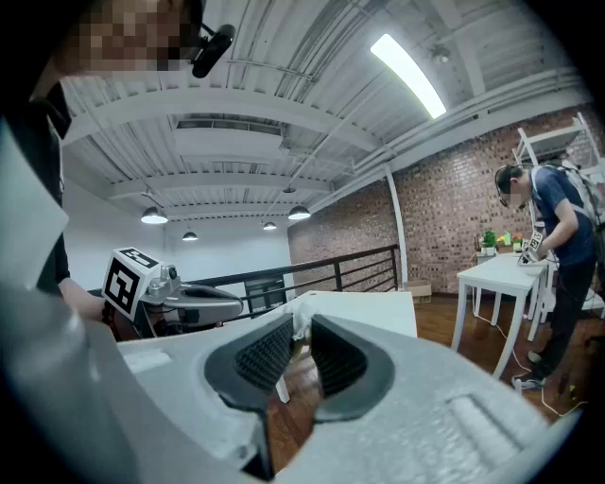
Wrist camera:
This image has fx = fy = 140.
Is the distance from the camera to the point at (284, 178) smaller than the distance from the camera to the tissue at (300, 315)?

No.

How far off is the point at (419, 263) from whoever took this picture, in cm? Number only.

212.0

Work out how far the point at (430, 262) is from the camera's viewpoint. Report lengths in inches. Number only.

76.5

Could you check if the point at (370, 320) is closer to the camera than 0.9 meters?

Yes.

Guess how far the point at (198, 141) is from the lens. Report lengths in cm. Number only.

131.1

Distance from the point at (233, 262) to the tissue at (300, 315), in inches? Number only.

239.6

